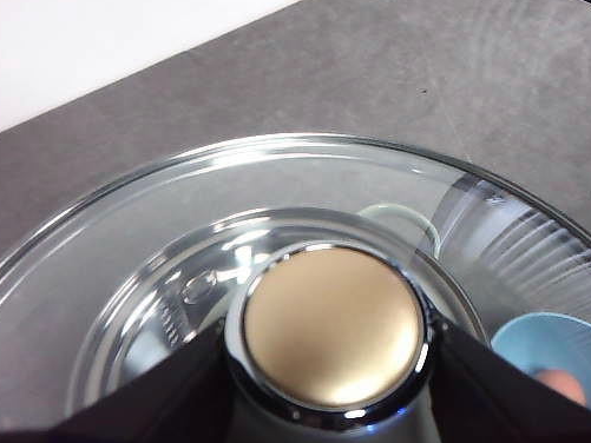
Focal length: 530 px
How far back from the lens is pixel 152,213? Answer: Approximately 19.1 cm.
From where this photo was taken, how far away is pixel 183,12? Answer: Roughly 73.0 cm.
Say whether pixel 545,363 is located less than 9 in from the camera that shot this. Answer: no
